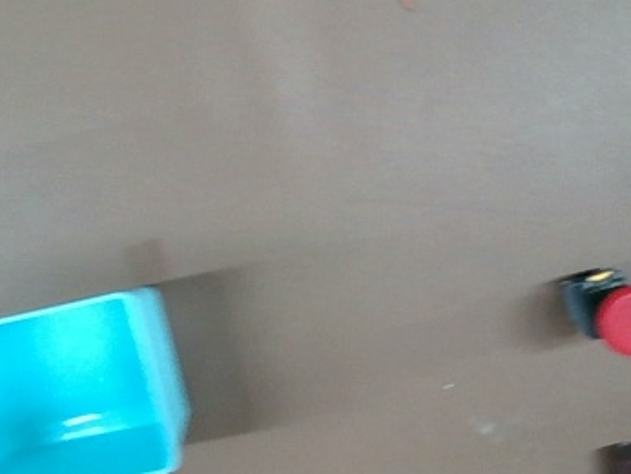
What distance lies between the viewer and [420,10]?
441mm

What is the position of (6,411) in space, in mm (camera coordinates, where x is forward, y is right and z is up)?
(467, -209, -118)

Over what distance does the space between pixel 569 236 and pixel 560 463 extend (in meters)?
0.152

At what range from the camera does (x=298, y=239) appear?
45.6 centimetres

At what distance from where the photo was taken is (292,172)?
452mm

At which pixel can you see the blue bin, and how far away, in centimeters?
(39, 398), 46.8 centimeters

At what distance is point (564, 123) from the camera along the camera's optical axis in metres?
0.446

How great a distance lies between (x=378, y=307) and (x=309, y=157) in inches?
4.18

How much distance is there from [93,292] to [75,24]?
0.171 meters

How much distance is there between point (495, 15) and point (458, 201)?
0.116 metres

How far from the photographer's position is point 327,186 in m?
0.452

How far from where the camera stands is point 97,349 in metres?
0.465

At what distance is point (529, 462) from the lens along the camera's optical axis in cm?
46.8

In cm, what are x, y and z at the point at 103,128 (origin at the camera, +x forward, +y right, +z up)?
(45.1, -13.6, 6.9)

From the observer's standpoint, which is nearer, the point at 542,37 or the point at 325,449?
the point at 542,37

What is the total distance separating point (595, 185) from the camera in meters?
0.449
